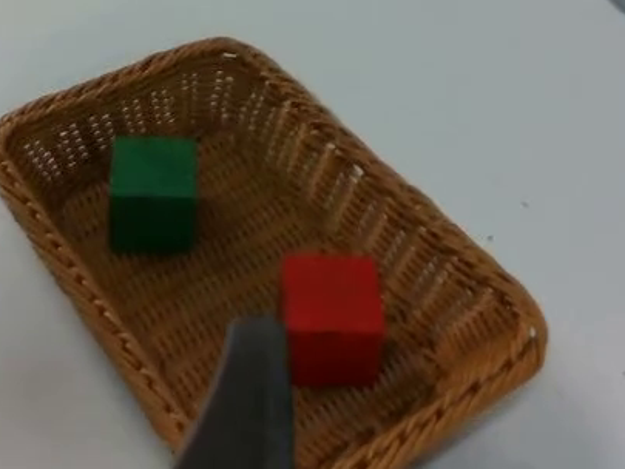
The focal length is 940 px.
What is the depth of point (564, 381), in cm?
51.6
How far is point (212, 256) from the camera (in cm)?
55.8
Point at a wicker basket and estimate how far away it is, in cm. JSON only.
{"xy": [289, 182], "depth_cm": 59.3}
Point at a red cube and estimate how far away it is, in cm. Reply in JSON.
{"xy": [331, 295], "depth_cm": 47.5}
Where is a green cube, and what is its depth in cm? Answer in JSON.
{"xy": [153, 172], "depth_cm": 53.5}
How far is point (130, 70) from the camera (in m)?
0.59
